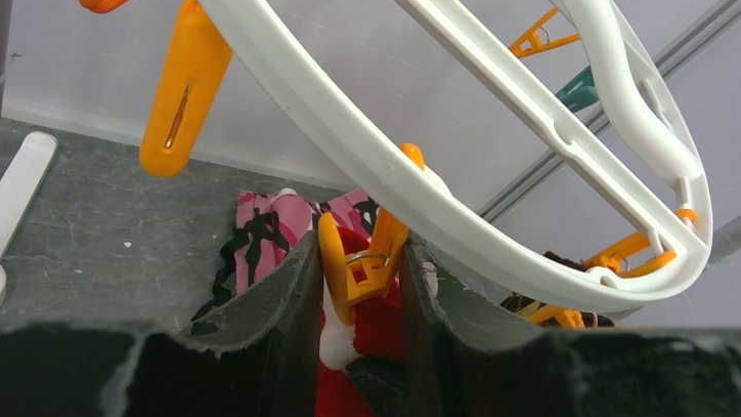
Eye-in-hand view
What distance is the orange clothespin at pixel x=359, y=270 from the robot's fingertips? 0.7 inches.
